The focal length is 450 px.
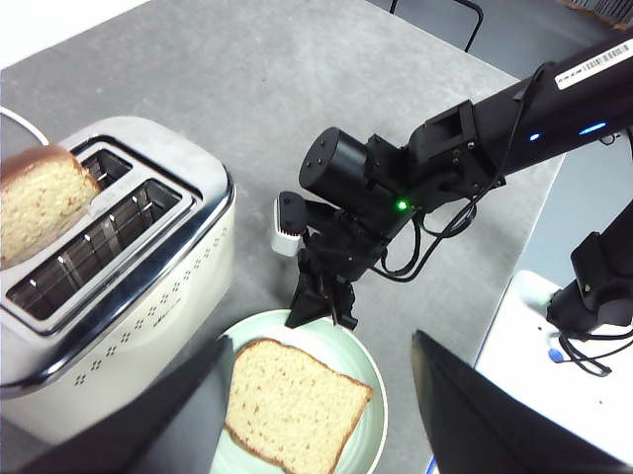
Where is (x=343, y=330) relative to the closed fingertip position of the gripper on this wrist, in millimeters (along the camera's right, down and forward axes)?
(22, 77, 391)

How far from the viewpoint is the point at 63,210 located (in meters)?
0.362

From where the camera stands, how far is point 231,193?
39.7cm

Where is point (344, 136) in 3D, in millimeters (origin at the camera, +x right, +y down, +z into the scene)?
(17, -83, 368)

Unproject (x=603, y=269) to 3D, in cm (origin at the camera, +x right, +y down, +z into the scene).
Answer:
(29.9, 3.4, 48.3)

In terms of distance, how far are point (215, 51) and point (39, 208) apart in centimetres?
55.6

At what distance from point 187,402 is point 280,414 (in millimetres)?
368

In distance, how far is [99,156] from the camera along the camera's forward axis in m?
0.397

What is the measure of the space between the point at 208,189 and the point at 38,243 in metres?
0.134

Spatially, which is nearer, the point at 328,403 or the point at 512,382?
the point at 328,403

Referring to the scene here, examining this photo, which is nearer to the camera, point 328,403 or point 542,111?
point 542,111

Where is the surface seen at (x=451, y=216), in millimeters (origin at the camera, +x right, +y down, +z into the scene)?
(191, -31, 675)

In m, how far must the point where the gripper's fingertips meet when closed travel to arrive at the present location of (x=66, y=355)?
0.245

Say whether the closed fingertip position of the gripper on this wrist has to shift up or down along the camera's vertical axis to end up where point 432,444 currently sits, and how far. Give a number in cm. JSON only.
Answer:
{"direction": "down", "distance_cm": 1.9}

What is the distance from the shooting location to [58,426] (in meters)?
0.356

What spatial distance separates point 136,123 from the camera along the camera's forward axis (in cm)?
41.7

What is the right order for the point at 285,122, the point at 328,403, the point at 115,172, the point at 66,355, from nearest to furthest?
1. the point at 66,355
2. the point at 115,172
3. the point at 328,403
4. the point at 285,122

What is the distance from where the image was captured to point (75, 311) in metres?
0.309

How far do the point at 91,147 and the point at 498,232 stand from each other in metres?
0.548

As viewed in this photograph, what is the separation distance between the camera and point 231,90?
752 millimetres

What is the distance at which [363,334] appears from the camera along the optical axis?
0.543 metres

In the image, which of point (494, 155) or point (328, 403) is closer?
point (494, 155)

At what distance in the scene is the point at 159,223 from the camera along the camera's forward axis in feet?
1.181

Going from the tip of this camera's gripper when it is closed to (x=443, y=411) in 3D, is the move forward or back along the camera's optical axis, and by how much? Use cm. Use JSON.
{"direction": "back", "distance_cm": 2.7}

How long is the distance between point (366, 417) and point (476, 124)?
1.009ft

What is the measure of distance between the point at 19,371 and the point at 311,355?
0.265m

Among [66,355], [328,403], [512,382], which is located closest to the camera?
[66,355]
